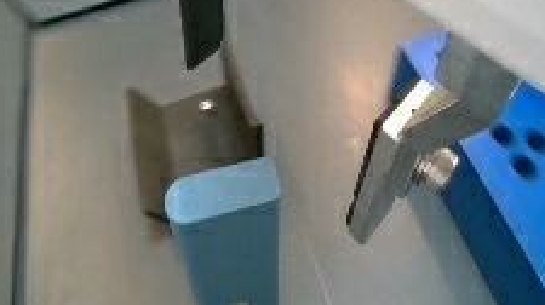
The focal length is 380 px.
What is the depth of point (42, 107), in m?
0.424
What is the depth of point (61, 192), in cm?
37.0
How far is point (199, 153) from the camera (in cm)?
37.4
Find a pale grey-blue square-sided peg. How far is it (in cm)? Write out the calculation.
Position in the image: (228, 250)
Opposite edges: (188, 273), (278, 251)
Apparent span = √((278 - 188)² + (273 - 251)²) = 93 px
Actual span ≈ 4.7 cm
Depth = focal length × actual span / apparent span = 380 × 4.7 / 93 = 19.2 cm
